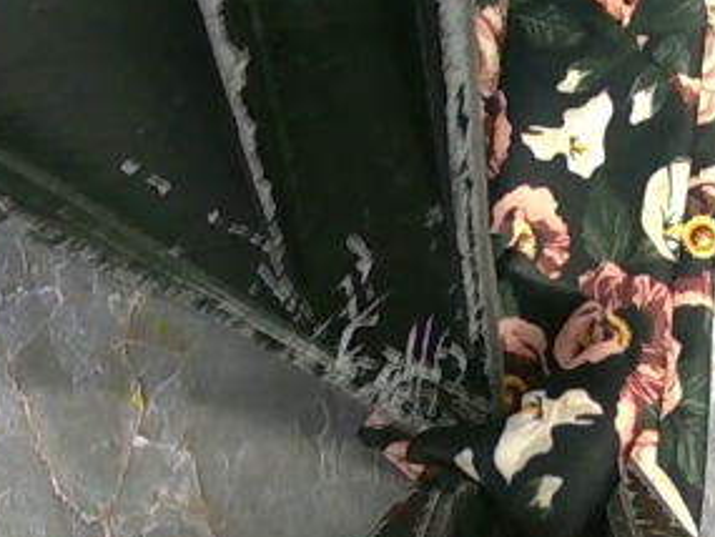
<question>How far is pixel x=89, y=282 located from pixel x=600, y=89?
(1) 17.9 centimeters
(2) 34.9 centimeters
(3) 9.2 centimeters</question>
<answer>3</answer>
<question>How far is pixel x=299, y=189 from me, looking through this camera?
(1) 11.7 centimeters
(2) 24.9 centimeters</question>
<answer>1</answer>
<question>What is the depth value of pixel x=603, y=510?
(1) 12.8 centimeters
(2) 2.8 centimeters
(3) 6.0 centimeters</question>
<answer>1</answer>
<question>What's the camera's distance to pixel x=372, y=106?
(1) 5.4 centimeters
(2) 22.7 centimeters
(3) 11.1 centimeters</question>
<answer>3</answer>
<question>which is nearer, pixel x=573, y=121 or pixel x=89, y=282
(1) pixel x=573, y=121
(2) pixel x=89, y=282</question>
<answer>1</answer>
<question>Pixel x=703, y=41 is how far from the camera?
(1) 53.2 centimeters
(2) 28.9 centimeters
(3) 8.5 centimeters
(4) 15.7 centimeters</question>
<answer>4</answer>
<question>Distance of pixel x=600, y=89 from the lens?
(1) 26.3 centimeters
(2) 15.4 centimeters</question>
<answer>2</answer>
